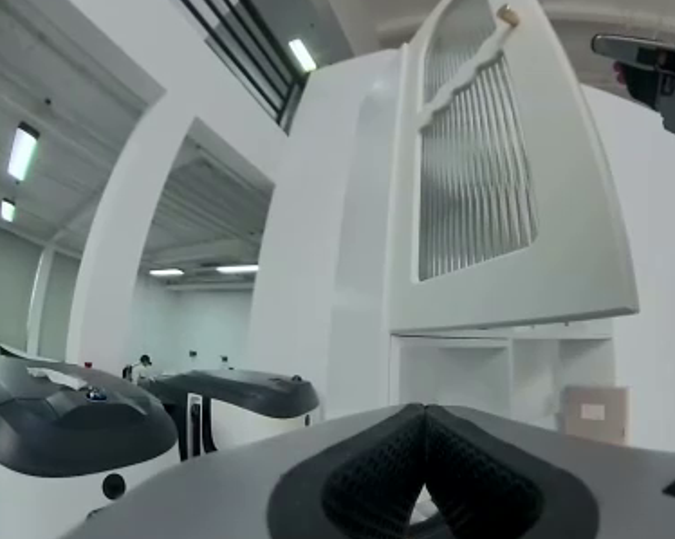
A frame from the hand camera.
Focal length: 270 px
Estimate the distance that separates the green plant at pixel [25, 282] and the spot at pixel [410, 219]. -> No green plant visible.
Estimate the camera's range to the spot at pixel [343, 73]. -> ~221.8 centimetres.
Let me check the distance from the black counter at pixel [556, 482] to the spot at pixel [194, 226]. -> Not in this picture.
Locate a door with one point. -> [508, 157]
